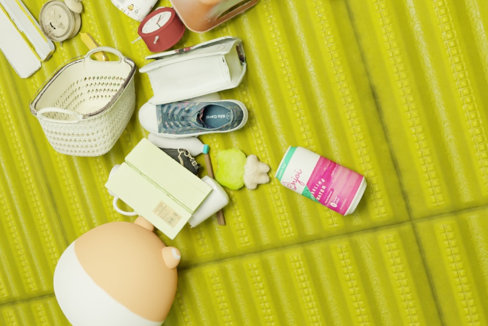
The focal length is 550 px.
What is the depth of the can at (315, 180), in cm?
111.0
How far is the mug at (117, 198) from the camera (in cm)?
126.0
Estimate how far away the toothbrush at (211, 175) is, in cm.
123.0
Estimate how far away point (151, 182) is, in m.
1.12
